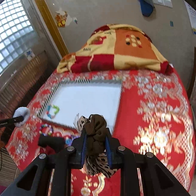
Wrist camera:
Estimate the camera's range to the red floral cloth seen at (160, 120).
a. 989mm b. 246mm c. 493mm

b

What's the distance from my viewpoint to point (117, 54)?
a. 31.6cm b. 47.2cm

b

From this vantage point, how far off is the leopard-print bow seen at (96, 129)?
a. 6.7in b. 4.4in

b

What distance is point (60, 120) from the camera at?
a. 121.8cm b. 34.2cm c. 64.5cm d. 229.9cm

b

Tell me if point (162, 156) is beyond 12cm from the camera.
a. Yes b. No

a

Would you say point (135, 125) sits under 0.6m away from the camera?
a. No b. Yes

b

